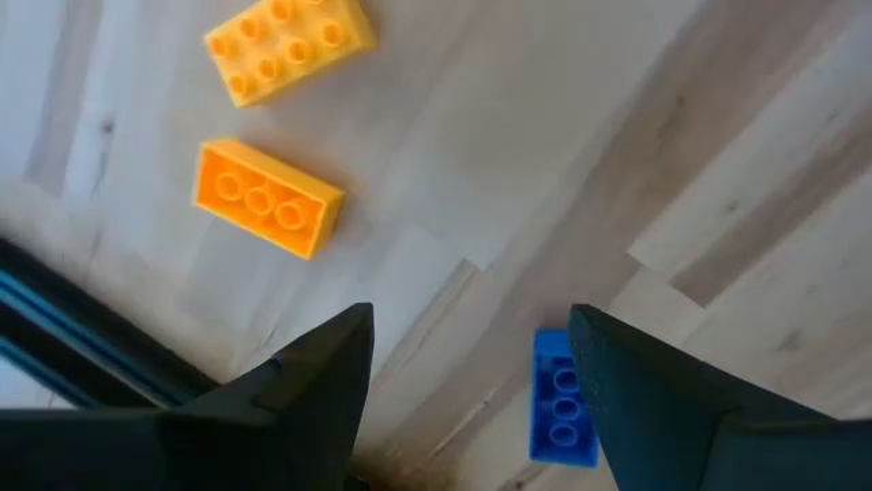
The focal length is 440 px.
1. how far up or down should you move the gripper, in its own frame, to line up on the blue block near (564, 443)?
0.107 metres down
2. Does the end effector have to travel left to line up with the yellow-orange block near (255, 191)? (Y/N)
Y
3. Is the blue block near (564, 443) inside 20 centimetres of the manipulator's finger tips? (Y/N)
Y
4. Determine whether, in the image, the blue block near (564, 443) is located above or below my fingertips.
below
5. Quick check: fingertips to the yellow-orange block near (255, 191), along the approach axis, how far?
roughly 0.104 metres
